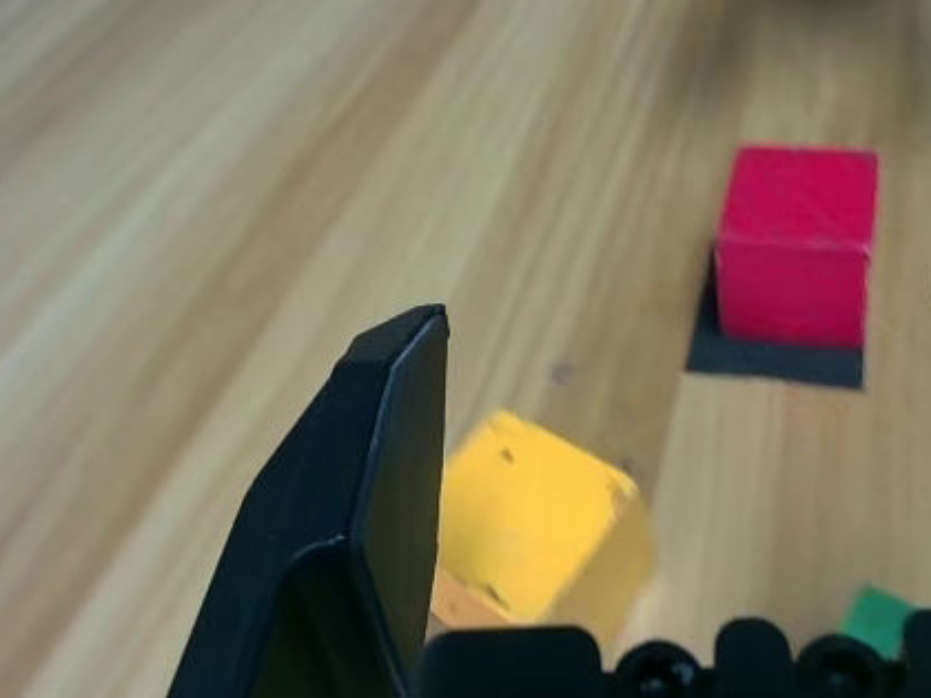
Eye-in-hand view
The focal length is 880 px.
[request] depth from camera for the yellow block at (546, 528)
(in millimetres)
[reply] 177mm or so.
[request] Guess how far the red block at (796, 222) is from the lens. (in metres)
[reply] That's 0.230m.
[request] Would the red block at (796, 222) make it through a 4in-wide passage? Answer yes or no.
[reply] Yes.
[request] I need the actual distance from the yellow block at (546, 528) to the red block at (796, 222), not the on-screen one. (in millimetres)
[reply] Best guess: 105mm.
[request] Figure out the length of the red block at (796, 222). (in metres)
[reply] It's about 0.055m long.
